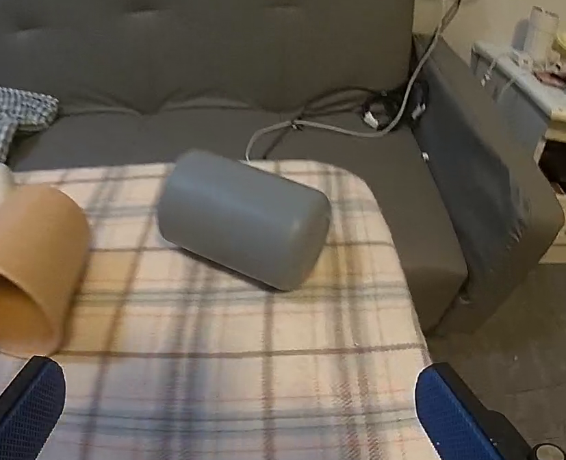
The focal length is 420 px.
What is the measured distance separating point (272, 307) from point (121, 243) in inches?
5.10

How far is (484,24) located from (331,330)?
1029 mm

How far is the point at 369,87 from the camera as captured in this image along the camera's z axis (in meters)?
0.883

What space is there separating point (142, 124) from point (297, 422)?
77.3 cm

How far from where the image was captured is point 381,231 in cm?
33.6

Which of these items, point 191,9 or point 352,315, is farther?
point 191,9

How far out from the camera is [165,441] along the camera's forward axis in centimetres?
20.2

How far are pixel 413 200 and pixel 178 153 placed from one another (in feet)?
1.424

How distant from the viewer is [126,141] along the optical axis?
79.4 cm

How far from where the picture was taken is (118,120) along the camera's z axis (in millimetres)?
854

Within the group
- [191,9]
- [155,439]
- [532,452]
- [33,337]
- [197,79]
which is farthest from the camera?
[197,79]

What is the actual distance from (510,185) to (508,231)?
2.52 inches

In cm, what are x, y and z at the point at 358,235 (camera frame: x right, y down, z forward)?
(6.0, 0.4, 33.1)

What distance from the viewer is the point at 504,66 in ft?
2.750

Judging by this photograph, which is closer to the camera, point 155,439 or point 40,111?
point 155,439

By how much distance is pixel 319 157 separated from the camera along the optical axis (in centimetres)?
77.7

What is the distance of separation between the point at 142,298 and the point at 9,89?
0.879 metres

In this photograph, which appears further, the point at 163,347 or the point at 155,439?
the point at 163,347

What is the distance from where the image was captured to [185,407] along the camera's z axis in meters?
0.219

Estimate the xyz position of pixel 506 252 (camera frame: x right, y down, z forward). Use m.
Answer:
(0.323, 0.031, 0.546)

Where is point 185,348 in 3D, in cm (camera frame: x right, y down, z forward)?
(-5.9, 7.3, 24.8)

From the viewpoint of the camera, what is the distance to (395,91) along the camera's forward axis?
0.881m

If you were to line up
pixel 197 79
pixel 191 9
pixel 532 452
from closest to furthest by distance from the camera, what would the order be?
1. pixel 532 452
2. pixel 191 9
3. pixel 197 79
